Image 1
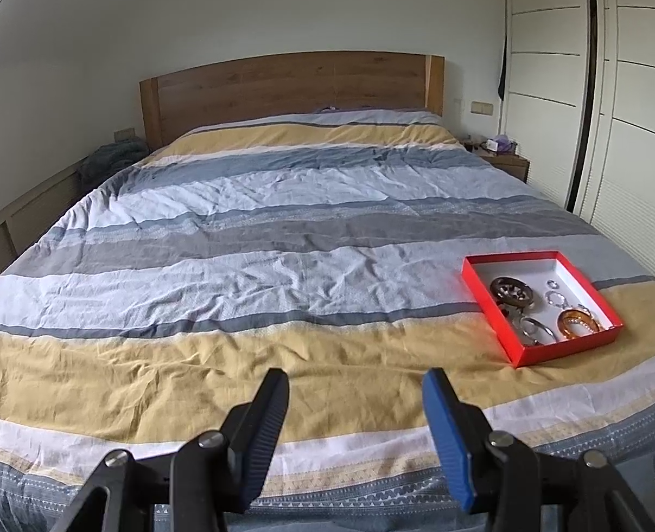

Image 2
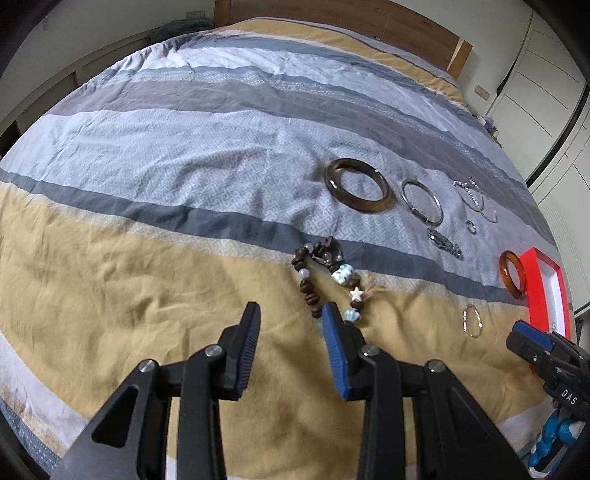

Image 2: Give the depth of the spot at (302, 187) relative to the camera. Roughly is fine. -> About 0.2 m.
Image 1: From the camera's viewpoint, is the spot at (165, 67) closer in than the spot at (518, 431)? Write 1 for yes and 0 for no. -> 0
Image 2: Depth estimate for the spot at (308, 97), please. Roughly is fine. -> 0.3 m, roughly.
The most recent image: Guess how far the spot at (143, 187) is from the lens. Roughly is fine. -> I'd say 0.2 m.
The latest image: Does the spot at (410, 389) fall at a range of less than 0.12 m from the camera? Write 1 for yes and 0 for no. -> 1
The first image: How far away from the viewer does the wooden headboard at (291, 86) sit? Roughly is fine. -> It's roughly 1.7 m from the lens.
